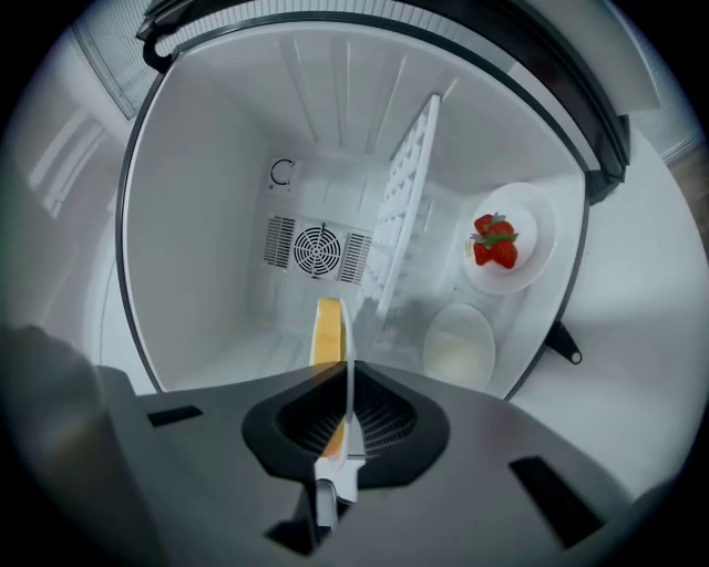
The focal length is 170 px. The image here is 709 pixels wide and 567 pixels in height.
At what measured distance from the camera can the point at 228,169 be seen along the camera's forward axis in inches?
6.64

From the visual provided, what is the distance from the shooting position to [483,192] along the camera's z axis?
21.2 centimetres

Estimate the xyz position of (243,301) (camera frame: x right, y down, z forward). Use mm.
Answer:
(-220, 41, 294)

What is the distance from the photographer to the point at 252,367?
0.22 metres

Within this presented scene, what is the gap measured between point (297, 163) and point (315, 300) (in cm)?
25.0

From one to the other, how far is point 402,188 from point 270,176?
236 millimetres

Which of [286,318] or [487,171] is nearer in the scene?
[487,171]

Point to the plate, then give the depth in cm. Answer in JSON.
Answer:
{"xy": [349, 367], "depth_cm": 10.3}

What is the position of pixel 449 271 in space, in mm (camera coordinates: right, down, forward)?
(183, -18, 297)

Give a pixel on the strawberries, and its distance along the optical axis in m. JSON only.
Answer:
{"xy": [494, 243], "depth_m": 0.165}

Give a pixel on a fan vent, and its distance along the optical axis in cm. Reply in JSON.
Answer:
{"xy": [317, 247], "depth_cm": 27.7}

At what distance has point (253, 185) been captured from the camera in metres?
0.23

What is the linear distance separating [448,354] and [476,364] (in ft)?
0.21

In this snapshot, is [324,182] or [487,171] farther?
[324,182]

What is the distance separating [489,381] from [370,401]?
186mm

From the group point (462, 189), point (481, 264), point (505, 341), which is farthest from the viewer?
point (462, 189)

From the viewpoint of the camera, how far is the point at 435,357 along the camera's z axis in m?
0.28

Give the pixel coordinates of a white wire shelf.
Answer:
(406, 200)

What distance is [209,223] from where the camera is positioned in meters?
0.17

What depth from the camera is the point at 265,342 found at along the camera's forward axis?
275 mm

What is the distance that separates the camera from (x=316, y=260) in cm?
28.5

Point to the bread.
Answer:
(326, 331)
